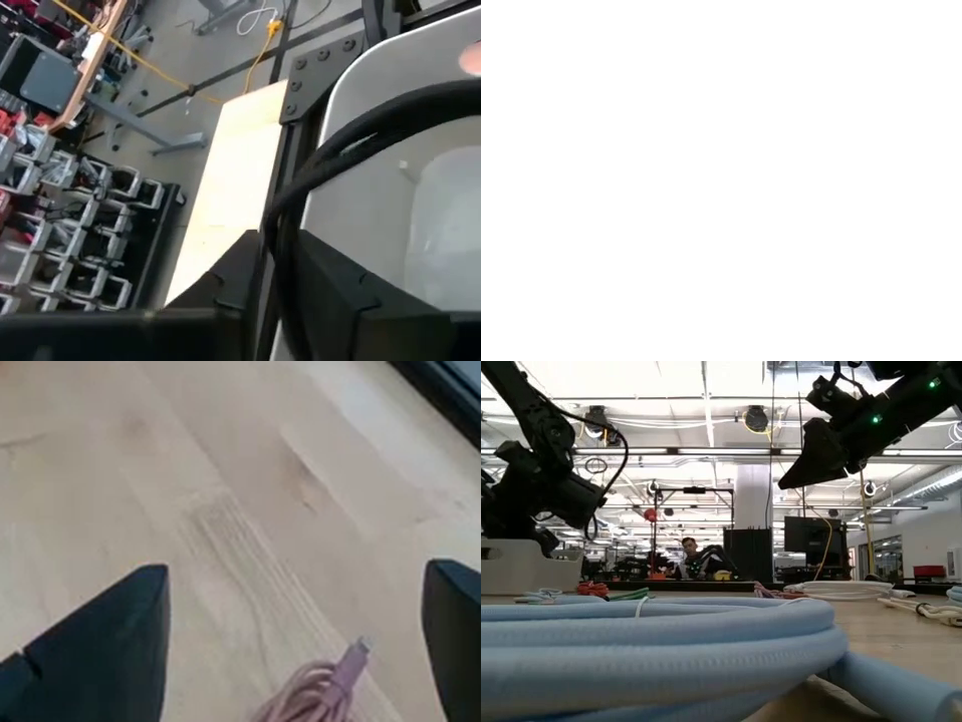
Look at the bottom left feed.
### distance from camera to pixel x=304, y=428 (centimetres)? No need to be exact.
40 centimetres

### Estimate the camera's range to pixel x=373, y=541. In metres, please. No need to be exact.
0.35 metres

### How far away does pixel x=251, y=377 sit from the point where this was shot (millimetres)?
413 millimetres

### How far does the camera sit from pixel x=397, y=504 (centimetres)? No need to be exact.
37 centimetres

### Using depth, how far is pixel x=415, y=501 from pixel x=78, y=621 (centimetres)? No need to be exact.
32 centimetres

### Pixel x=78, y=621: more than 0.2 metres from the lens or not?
nope

